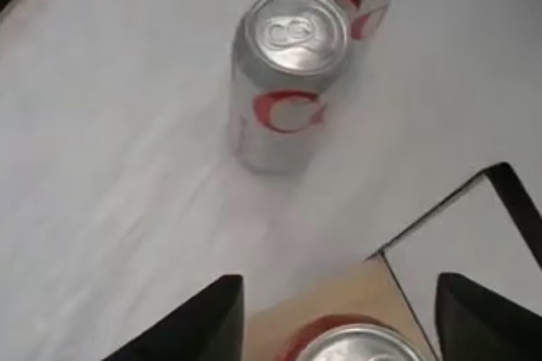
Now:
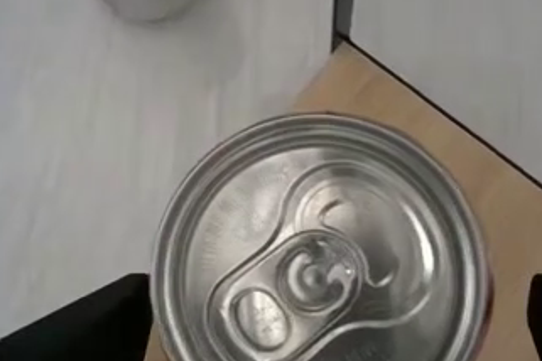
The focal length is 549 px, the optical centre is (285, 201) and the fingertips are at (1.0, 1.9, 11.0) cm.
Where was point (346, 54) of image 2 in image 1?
[379, 264]
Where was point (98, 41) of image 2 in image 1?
[213, 162]
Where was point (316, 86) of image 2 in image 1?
[347, 272]
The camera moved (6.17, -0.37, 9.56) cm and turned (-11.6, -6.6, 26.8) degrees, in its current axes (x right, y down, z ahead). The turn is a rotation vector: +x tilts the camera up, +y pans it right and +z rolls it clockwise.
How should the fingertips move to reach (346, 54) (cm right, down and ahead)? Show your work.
Same point in image 1: (379, 264)
Lens distortion: small
Without the rotation = (379, 264) rotated by (11.6, 6.6, -26.8) degrees = (437, 91)
Shift in x = 437 - 346 = 91 px
Pixels from centre = 437 - 285 = 152 px
Depth = (focal length * move right - pixels from centre * move ahead) / shift = (549 * 6.17 - 152 * 9.56) / 91 = (3387.33 - 1453.12) / 91 = 1934.21 / 91 = 21.3 cm
Right of the camera = (x - centre x) * depth / focal length = (346 - 285) * 21.3 / 549 = 2.4 cm
Down from the camera = (y - centre y) * depth / focal length = (54 - 201) * 21.3 / 549 = -5.7 cm
From the fingertips = (right, down, depth) - fingertips = (2.4, -5.7, 21.3) - (1.0, 1.9, 11.0) = (1.4, -7.6, 10.3) cm
Would the fingertips close on that exact spot? no
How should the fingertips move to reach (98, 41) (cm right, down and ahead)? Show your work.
Same point in image 1: (213, 162)
Lens distortion: small
Without the rotation = (213, 162) rotated by (11.6, 6.6, -26.8) degrees = (237, 75)
Shift in x = 237 - 98 = 139 px
Pixels from centre = 237 - 285 = -48 px
Depth = (focal length * move right - pixels from centre * move ahead) / shift = (549 * 6.17 - (-48) * 9.56) / 139 = (3387.33 - (-458.88)) / 139 = 3846.21 / 139 = 27.7 cm
Right of the camera = (x - centre x) * depth / focal length = (98 - 285) * 27.7 / 549 = -9.4 cm
Down from the camera = (y - centre y) * depth / focal length = (41 - 201) * 27.7 / 549 = -8.1 cm
From the fingertips = (right, down, depth) - fingertips = (-9.4, -8.1, 27.7) - (1.0, 1.9, 11.0) = (-10.4, -10.0, 16.7) cm
Would the fingertips close on that exact spot? no
